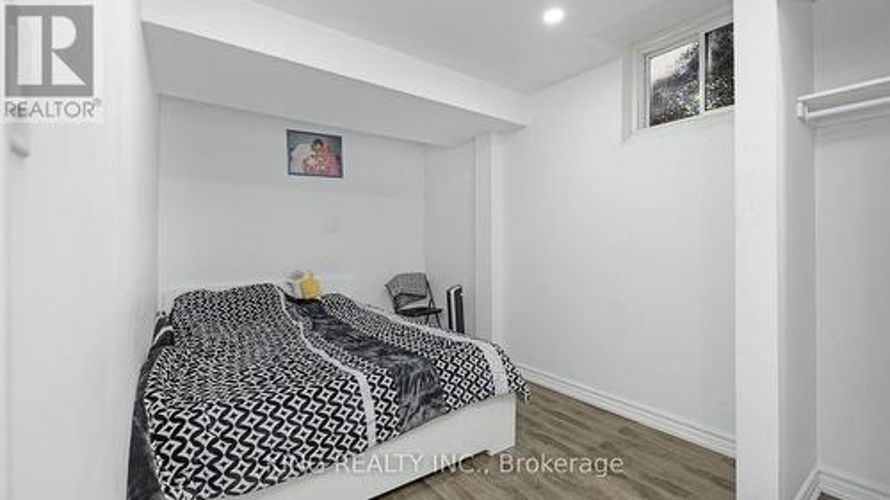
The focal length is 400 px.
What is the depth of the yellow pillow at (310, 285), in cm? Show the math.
Edges: (310, 272), (310, 299)
Physical size ≈ 25.1 cm
Size in the image = 299 - 272 = 27 px
Distance = focal length × physical size / size in the image = 400 × 25.1 / 27 = 371.9 cm
